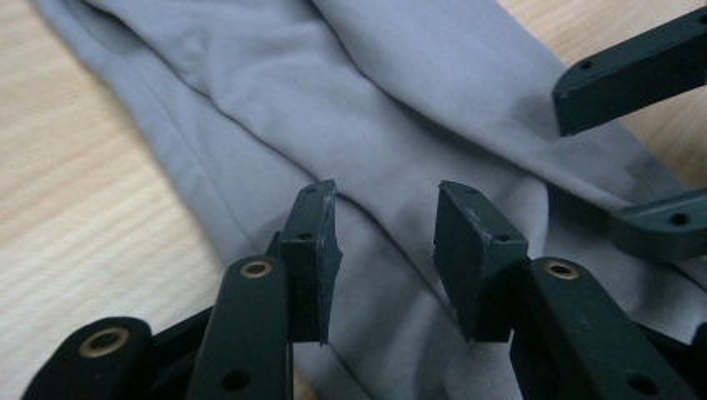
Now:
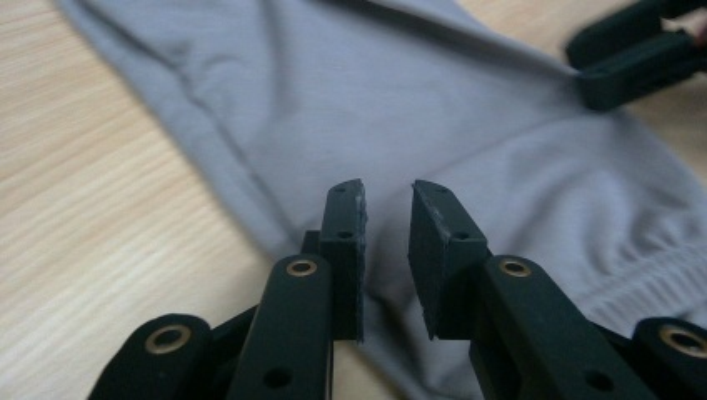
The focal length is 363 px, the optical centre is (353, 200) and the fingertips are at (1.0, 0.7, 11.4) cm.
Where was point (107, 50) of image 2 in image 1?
[90, 58]
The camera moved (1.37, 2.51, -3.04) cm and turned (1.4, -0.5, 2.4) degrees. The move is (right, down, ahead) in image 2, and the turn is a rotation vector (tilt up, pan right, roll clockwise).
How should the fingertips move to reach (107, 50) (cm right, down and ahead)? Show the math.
Same point in image 1: (90, 58)
Lens distortion: small
With the camera's turn undone = (90, 58) rotated by (-1.4, 0.5, -2.4) degrees = (92, 80)
Parallax in y = 80 - 50 = 30 px
Pixels from centre = 80 - 200 = -120 px
Depth = (focal length · move down - pixels from centre · move ahead) / parallax = (363 · 2.51 - (-120) · (-3.04)) / 30 = (911.13 - 364.8) / 30 = 546.33 / 30 = 18.2 cm
Right of the camera ≈ -12.5 cm
Down from the camera ≈ -7.6 cm
From the fingertips = (right, down, depth) - fingertips = (-12.5, -7.6, 18.2) - (1.0, 0.7, 11.4) = (-13.5, -8.3, 6.8) cm
Is that point where the fingertips would close? no
